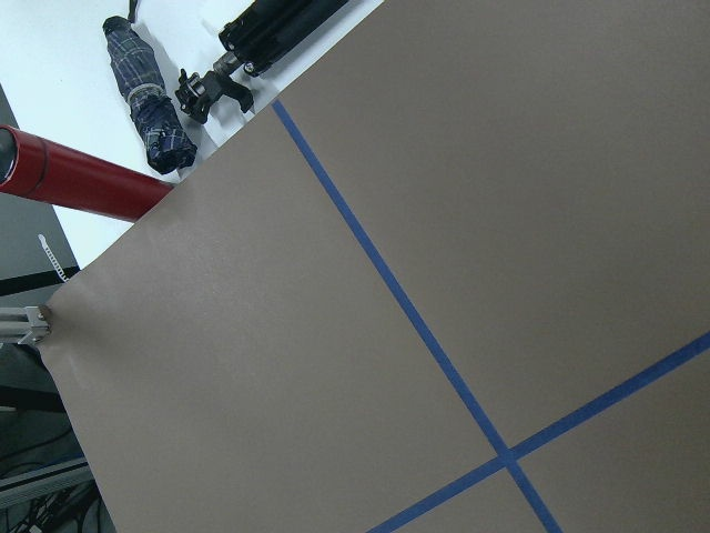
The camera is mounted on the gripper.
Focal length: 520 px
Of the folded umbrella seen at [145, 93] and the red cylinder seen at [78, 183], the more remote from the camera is the folded umbrella.
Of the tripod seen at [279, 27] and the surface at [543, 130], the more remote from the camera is the tripod seen at [279, 27].
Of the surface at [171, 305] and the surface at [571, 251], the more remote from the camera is the surface at [171, 305].
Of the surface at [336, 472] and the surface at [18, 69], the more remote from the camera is the surface at [18, 69].
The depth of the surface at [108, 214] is 613 millimeters.
